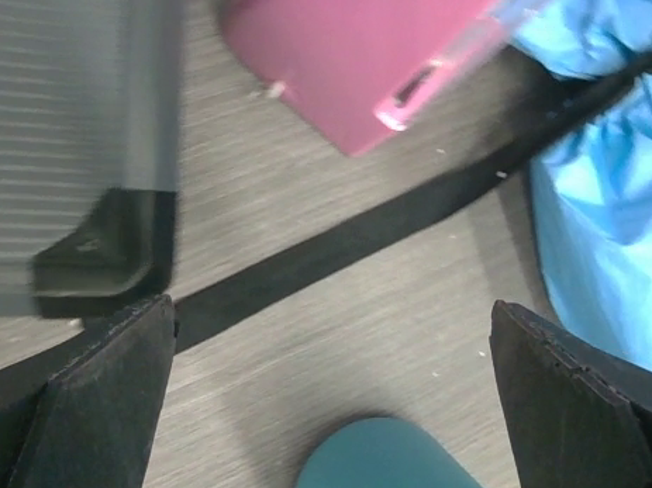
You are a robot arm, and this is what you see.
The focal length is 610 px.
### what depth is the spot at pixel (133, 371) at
About 12.1 centimeters.

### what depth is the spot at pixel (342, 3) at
About 22.7 centimeters.

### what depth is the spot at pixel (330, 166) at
About 34.7 centimeters.

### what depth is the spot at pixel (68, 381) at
About 9.2 centimeters.

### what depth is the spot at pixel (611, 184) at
About 33.5 centimeters.

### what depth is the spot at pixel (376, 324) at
About 36.4 centimeters.

